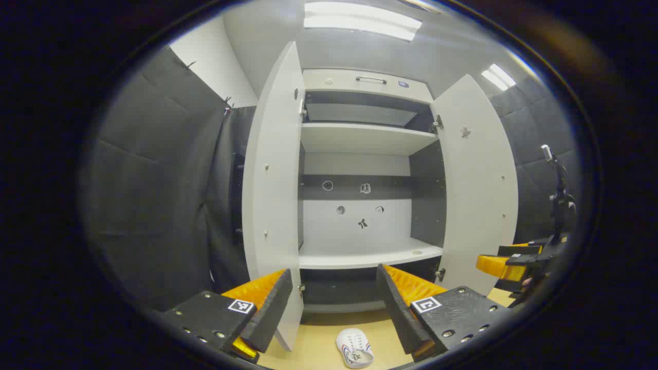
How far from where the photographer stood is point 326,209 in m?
0.655

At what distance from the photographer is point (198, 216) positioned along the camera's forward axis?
0.645 m

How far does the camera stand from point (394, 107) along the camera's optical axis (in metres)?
0.568

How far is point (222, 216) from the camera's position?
67.0 centimetres

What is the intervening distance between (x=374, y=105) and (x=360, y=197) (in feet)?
1.447

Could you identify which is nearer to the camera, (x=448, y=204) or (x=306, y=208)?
(x=448, y=204)

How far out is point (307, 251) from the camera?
20.71 inches

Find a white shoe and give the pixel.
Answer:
(354, 348)

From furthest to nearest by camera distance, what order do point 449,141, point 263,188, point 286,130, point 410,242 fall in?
point 410,242, point 449,141, point 286,130, point 263,188

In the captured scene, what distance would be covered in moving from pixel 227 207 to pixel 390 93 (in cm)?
91.0

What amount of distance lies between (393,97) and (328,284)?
35.42 inches

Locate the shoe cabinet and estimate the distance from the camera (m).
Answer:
(365, 139), 0.545 m

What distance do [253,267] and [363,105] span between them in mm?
688

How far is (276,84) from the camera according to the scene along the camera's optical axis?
7.57 inches

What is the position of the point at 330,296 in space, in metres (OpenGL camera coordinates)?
(0.006, -0.467, -0.488)

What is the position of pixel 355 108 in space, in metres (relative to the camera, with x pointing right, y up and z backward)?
(0.110, 0.373, -0.613)

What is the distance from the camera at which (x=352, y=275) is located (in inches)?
25.12

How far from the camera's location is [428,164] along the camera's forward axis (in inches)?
21.40

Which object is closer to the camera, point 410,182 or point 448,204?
point 448,204
